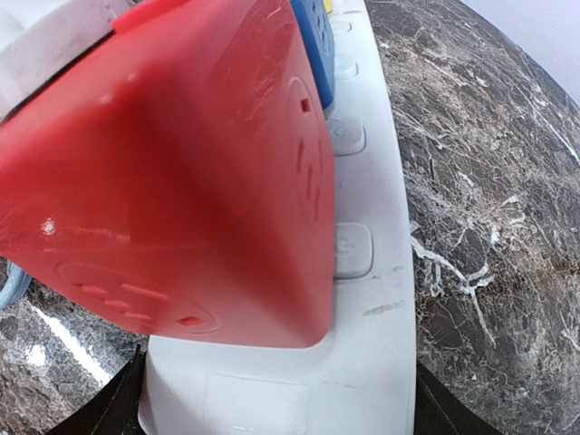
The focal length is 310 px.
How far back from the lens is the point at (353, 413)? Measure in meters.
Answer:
0.060
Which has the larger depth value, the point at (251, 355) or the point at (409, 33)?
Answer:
point at (409, 33)
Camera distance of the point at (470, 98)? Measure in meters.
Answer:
0.232
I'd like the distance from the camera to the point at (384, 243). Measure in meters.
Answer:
0.076
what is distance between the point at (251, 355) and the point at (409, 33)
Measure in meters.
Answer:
0.309
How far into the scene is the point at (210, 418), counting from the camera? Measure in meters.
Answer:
0.070
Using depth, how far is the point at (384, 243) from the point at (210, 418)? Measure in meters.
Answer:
0.066
